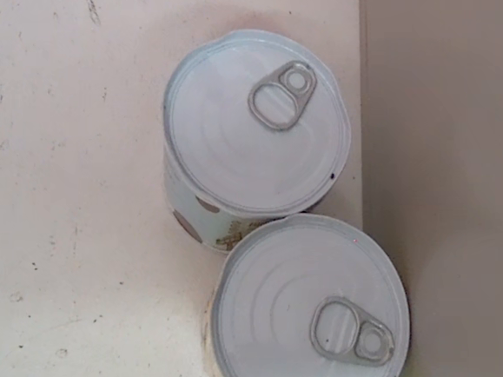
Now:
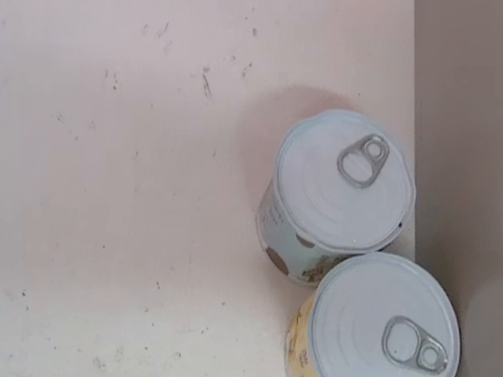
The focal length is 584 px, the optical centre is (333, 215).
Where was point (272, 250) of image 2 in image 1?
[179, 213]
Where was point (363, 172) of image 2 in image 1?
[283, 111]
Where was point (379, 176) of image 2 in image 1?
[304, 116]
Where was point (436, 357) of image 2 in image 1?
[380, 344]
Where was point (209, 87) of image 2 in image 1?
[97, 9]
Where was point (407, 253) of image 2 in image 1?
[349, 210]
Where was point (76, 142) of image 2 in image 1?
out of view
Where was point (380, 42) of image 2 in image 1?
out of view
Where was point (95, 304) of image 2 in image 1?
out of view
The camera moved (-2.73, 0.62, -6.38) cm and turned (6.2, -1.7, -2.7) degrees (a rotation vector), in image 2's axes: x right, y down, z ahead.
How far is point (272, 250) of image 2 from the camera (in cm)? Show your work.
Same point in image 1: (179, 213)
Lens distortion: small
Corrected for the turn = (179, 213) rotated by (-6.2, 1.7, 2.7) degrees = (195, 269)
Disparity in x = 195 - 272 = -77 px
Pixels from centre = 195 - 333 = -138 px
Depth = (focal length * move right - pixels from centre * move ahead) / disparity = (584 * (-2.73) - (-138) * (-6.38)) / (-77) = (-1594.32 - 880.44) / (-77) = -2474.76 / (-77) = 32.1 cm
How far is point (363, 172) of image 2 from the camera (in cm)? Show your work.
Same point in image 1: (283, 111)
Lens distortion: small, but non-square pixels can throw off triangulation
Estimated depth ≈ 30.2 cm
